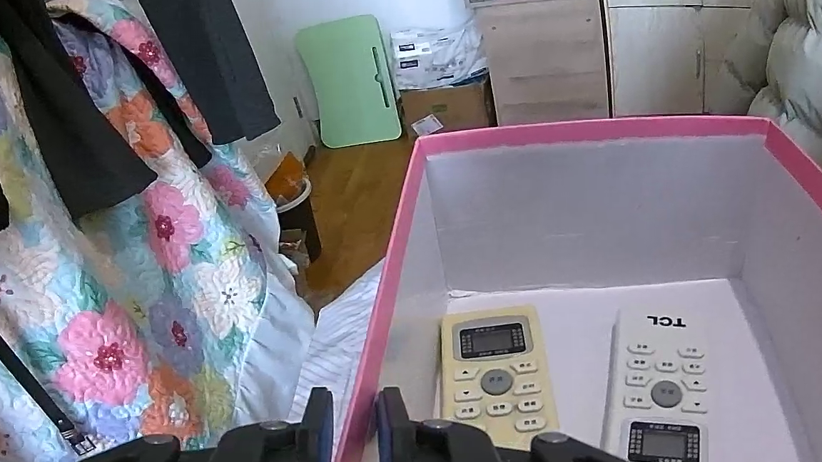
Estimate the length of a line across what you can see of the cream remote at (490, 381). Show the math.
Physical size ≈ 5.3 cm
Opposite edges: (442, 386), (549, 375)
Size in pixels = √((549 - 442)² + (386 - 375)²) = 108 px
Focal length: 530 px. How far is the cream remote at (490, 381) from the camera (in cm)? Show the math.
Depth = focal length × physical size / size in pixels = 530 × 5.3 / 108 = 26.0 cm
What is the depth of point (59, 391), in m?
0.656
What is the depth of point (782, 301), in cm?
21.0
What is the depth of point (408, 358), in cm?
20.9
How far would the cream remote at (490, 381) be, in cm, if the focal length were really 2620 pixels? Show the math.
Depth = focal length × physical size / size in pixels = 2620 × 5.3 / 108 = 128.6 cm
